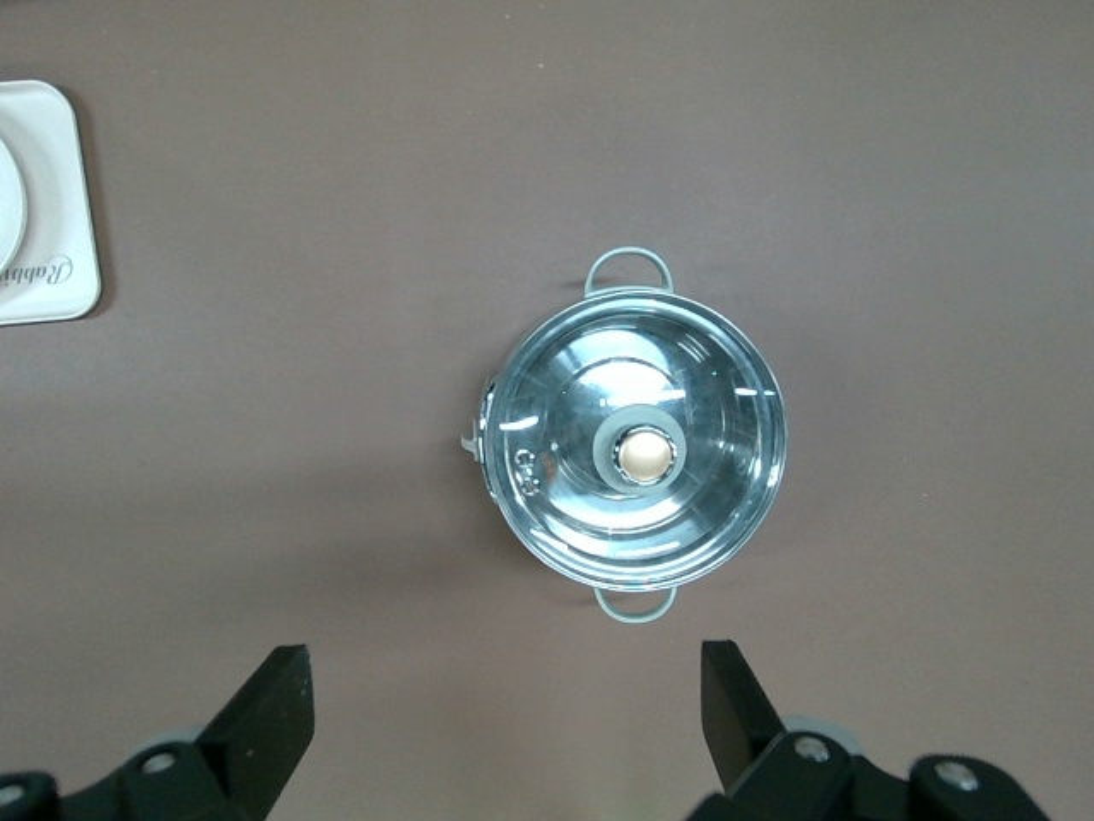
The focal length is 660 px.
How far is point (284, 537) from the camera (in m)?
0.664
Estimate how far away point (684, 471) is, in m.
0.599
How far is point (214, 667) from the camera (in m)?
0.675
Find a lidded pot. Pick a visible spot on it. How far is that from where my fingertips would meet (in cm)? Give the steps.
Where the fingertips would meet: at (507, 654), depth ≈ 16.4 cm
Lidded pot: at (633, 450), depth ≈ 47.1 cm
Ahead = object depth - fingertip depth = 47.1 - 16.4 = 30.7 cm
Right of the fingertips ≈ 6.9 cm
Down from the fingertips ≈ -3.3 cm
Straight-line distance = √(ahead² + right² + down²) = √(30.7² + 6.9² + (-3.3)²) = 31.6 cm
